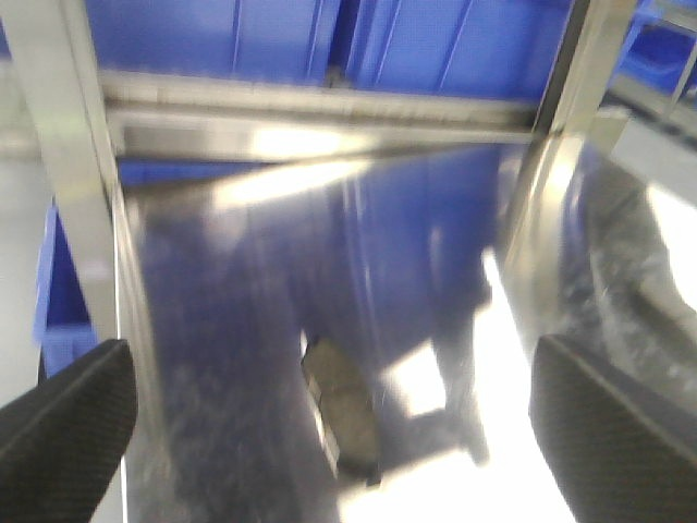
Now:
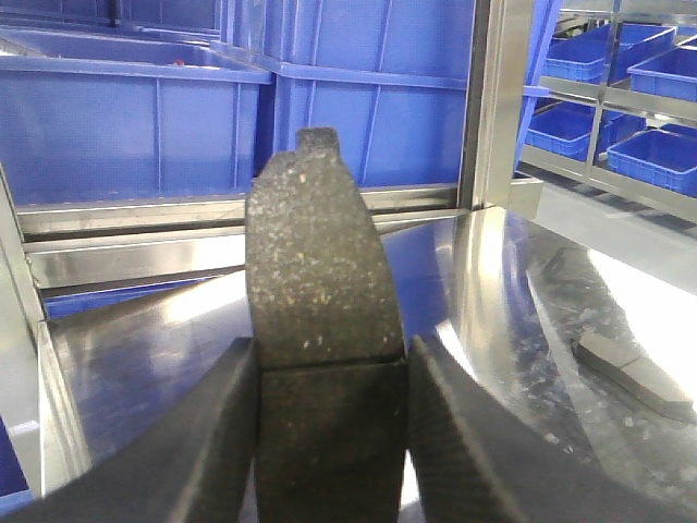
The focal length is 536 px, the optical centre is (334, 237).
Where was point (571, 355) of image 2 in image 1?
[625, 300]
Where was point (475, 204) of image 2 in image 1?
[553, 129]
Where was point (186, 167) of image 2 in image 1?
[263, 47]
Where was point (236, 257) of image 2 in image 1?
[304, 149]
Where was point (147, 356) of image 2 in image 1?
[212, 232]
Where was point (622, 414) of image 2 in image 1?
[667, 364]
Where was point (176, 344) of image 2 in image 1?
[240, 226]
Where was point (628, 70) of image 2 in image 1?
out of view
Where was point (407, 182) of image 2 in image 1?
[486, 95]
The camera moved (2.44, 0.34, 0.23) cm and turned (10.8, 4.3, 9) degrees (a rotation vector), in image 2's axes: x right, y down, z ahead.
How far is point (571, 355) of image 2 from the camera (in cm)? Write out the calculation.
Match in image 1: (625, 300)
Lens distortion: small
Corrected for the turn = (625, 300) rotated by (-10.8, -4.3, -9) degrees = (597, 357)
Parallax in x = 597 - 571 = 26 px
Pixels from centre = 597 - 334 = 263 px
Depth = (focal length · move right - pixels from centre · move ahead) / parallax = (536 · 2.44 - 263 · 0.23) / 26 = (1307.84 - 60.49) / 26 = 1247.35 / 26 = 48.0 cm
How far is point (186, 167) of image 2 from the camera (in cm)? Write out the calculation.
Match in image 1: (263, 47)
Lens distortion: small
Corrected for the turn = (263, 47) rotated by (-10.8, -4.3, -9) degrees = (205, 168)
Parallax in x = 205 - 186 = 19 px
Pixels from centre = 205 - 334 = -129 px
Depth = (focal length · move right - pixels from centre · move ahead) / parallax = (536 · 2.44 - (-129) · 0.23) / 19 = (1307.84 - (-29.67)) / 19 = 1337.51 / 19 = 70.4 cm
